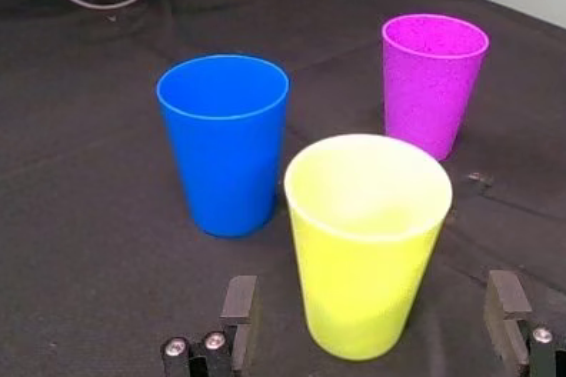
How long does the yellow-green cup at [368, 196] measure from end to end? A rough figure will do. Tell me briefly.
Looks like 4in.
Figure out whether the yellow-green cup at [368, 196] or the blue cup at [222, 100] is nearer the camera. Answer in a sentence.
It looks like the yellow-green cup is nearer.
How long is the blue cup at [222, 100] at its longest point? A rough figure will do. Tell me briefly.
Best guess, 4in.
